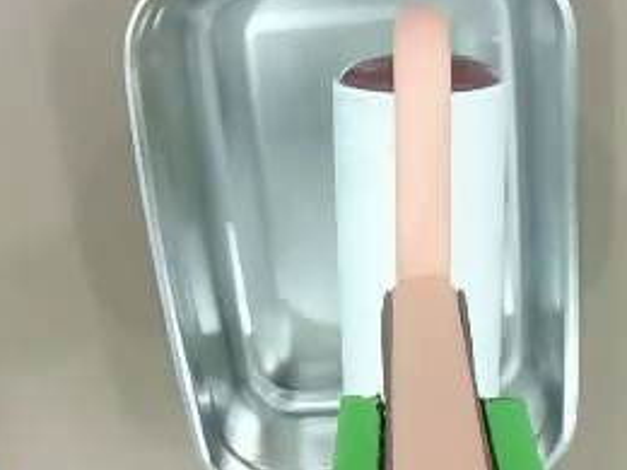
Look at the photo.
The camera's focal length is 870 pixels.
**Question:** Which of the spot at pixel (365, 309) or the spot at pixel (97, 386) is the shorter distance from the camera?
a) the spot at pixel (97, 386)
b) the spot at pixel (365, 309)
**Answer:** b

**Question:** Which of the spot at pixel (121, 208) or the spot at pixel (565, 133) is the shorter distance from the camera?
a) the spot at pixel (121, 208)
b) the spot at pixel (565, 133)
**Answer:** b

**Question:** Estimate depth: the spot at pixel (100, 302).
a) 33.6 cm
b) 63.9 cm
c) 17.7 cm
**Answer:** a

**Question:** Tell me how far into the scene the spot at pixel (599, 201) sits, measured from the camera.
a) 15.2 cm
b) 30.8 cm
**Answer:** b

